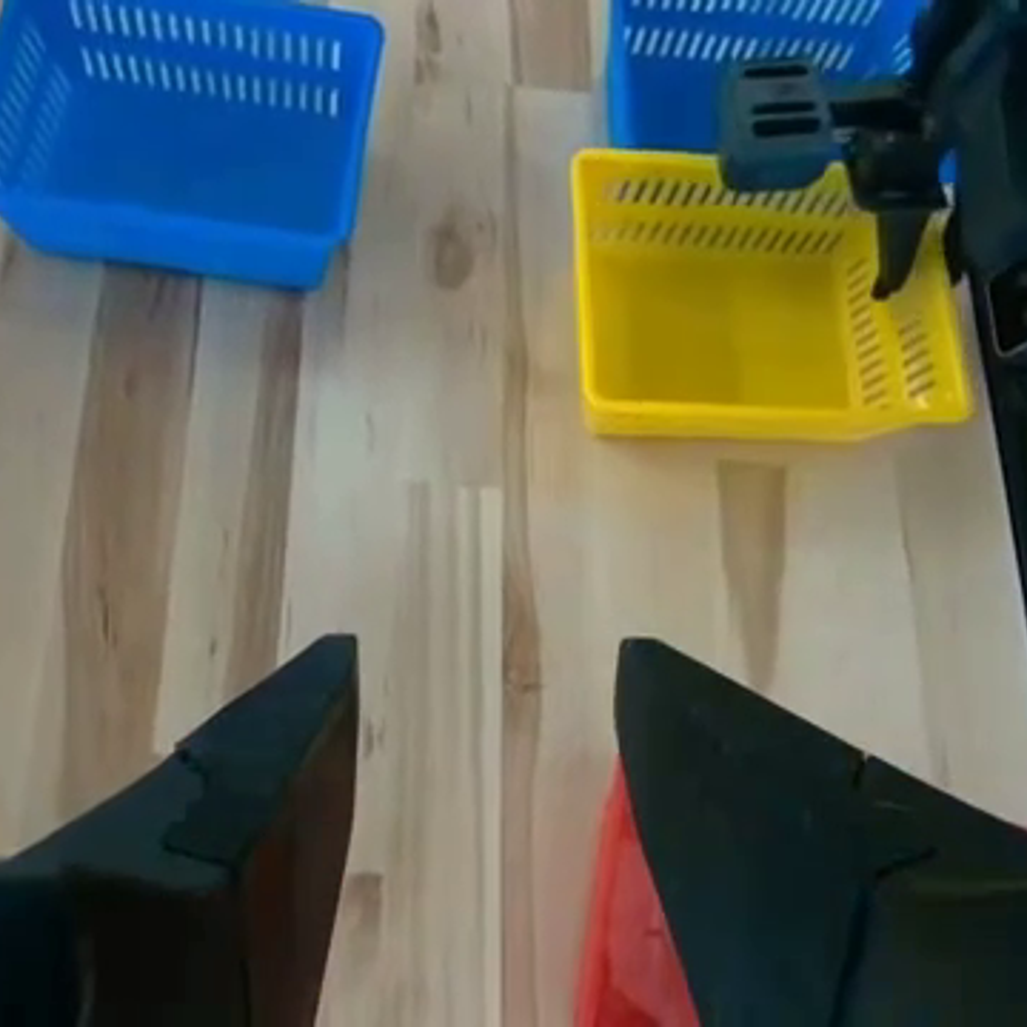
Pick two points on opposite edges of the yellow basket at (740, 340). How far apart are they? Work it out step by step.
Actual size ≈ 15.2 cm
Edges: (580, 296), (951, 296)
Size in the image = 951 − 580 = 371 px
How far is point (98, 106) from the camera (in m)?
0.43
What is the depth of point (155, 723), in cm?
35.4
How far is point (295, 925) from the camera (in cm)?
7.3
